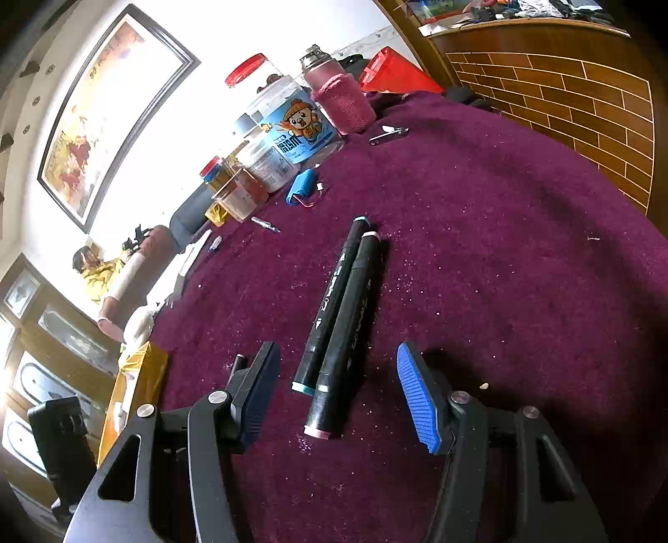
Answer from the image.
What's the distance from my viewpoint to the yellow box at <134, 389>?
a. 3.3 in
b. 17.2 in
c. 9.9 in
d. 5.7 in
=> c.
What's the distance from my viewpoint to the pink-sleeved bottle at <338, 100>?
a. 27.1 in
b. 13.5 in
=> b.
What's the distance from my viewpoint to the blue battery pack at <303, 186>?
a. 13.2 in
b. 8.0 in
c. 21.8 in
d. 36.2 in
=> a.
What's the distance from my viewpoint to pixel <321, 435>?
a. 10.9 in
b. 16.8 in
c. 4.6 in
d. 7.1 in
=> c.
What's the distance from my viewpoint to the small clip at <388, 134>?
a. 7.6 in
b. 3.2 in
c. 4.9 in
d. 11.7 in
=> d.
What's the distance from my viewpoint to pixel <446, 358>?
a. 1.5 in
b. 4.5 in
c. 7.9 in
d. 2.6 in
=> b.
